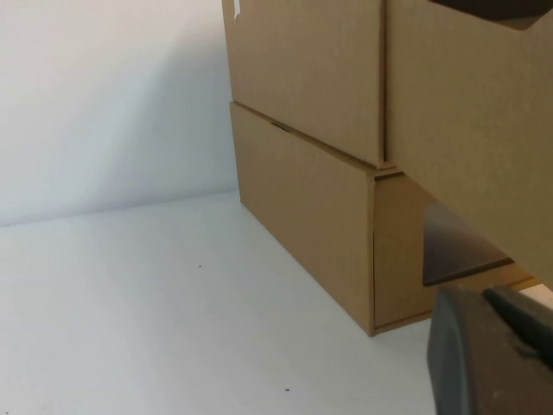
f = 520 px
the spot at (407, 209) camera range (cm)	37
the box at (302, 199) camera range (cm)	47
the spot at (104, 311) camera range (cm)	45
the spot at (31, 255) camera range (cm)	58
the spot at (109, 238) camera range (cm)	60
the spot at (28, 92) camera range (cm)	61
